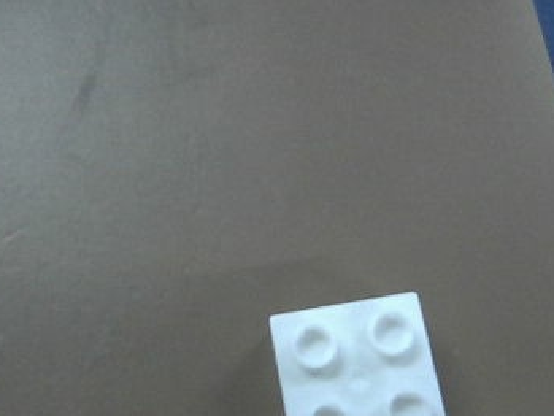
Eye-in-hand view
[request] how far is the spot at (x=113, y=240) from the spot at (x=323, y=237) in real life
[reply] 5.0 cm.
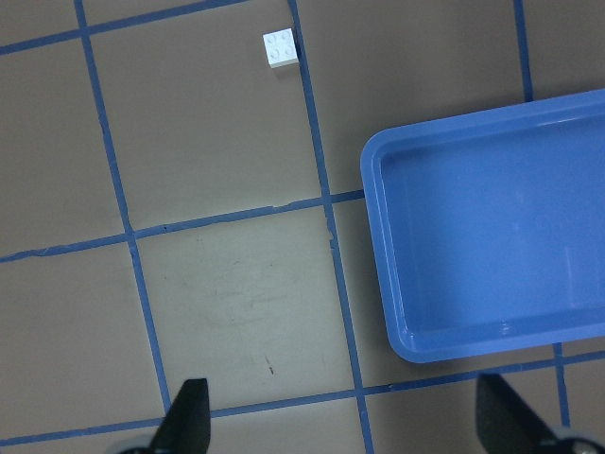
[request] how far is the spot at (x=34, y=268) from the spot at (x=264, y=252) in real life
[reply] 28.5 cm.
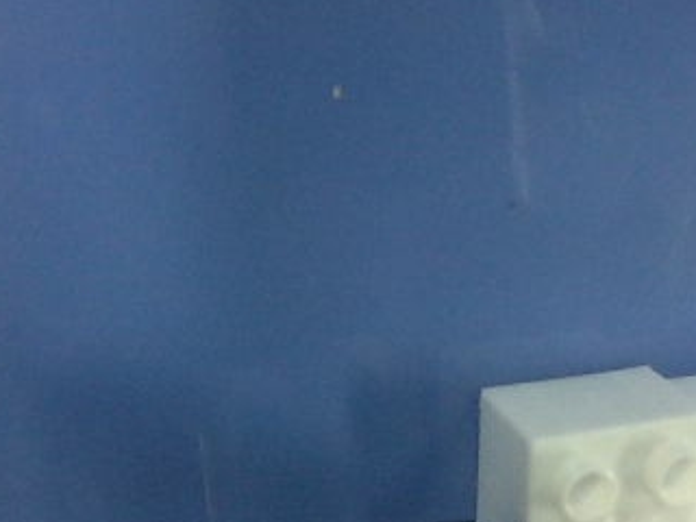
[request] how far is the spot at (x=460, y=214) from the spot at (x=251, y=316) in real life
[reply] 3.6 cm.
